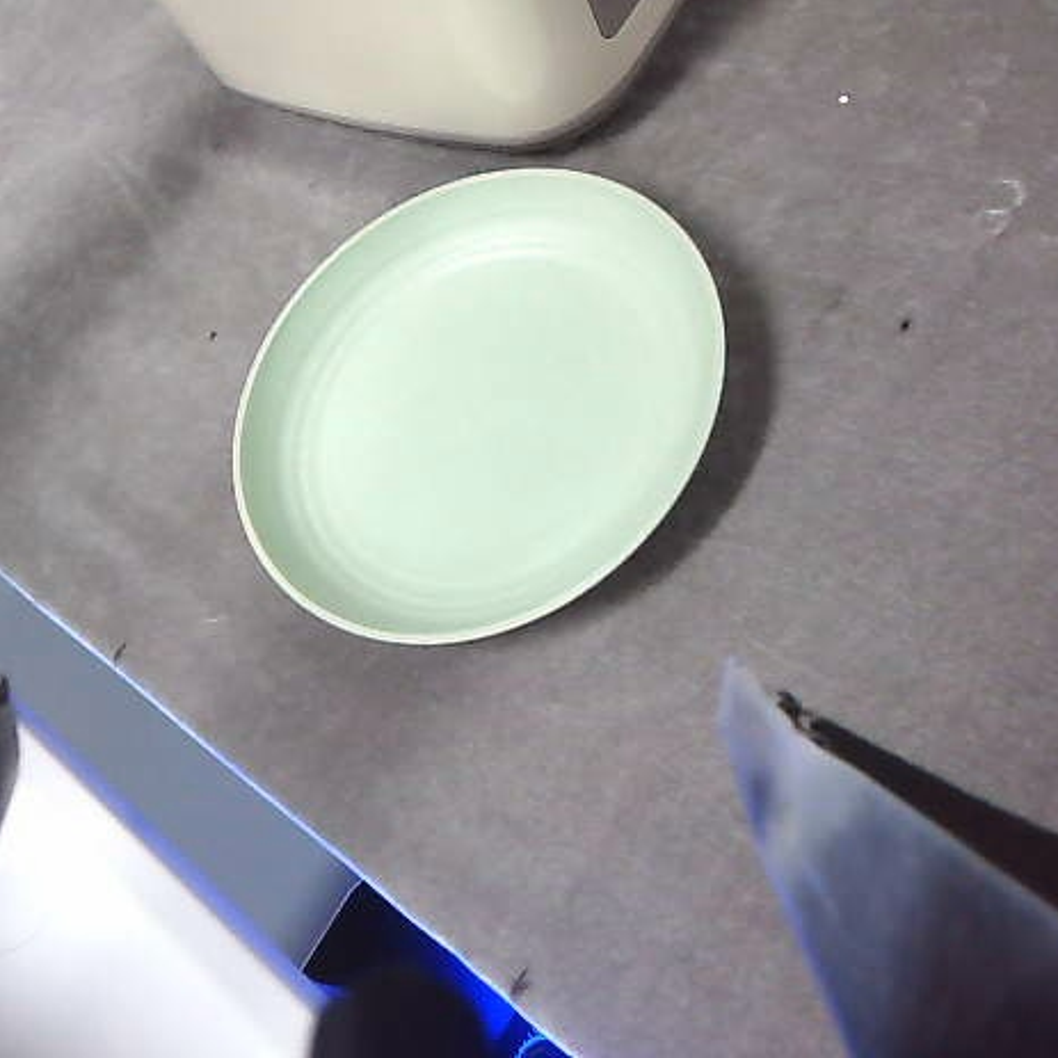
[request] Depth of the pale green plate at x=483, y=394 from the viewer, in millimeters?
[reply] roughly 399mm
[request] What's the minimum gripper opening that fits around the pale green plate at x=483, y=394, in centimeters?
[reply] roughly 19.1cm
